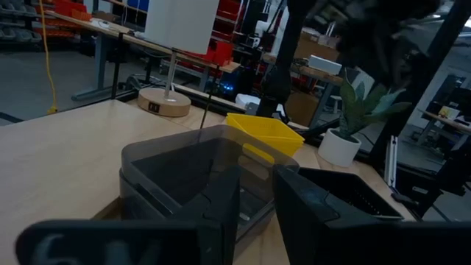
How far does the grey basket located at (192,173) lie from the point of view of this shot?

14.2 inches

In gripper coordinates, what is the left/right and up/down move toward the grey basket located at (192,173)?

3.1 inches to the left, 4.8 inches down

